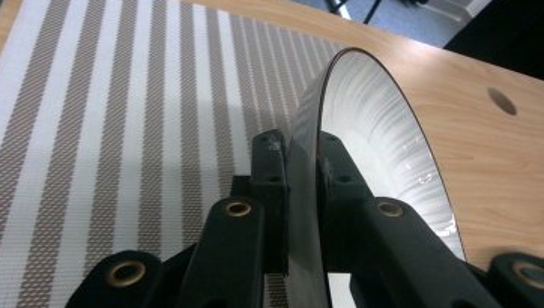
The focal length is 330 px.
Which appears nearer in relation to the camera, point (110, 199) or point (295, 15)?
point (110, 199)

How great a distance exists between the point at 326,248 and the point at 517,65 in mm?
1668

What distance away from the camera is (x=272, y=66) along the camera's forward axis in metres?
0.283

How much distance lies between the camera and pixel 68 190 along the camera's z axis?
16.2 centimetres

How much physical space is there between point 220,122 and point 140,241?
96 mm

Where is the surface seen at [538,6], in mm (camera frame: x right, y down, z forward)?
(979, -541, 1208)

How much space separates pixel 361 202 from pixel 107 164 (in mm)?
151

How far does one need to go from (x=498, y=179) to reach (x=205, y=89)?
12.00 inches

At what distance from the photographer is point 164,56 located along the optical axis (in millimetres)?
238

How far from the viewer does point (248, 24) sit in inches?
11.98

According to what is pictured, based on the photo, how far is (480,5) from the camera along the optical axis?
239.3 centimetres

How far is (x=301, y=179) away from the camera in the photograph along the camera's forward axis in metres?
0.090

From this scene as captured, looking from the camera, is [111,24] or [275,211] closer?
[275,211]

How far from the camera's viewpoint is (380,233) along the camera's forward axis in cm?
6.4

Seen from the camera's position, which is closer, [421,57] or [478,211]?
[478,211]

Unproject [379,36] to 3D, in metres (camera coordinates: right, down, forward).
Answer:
(0.133, -0.145, 0.404)

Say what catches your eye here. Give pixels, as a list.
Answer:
- plate (379,140)

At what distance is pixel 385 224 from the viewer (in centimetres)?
6.7
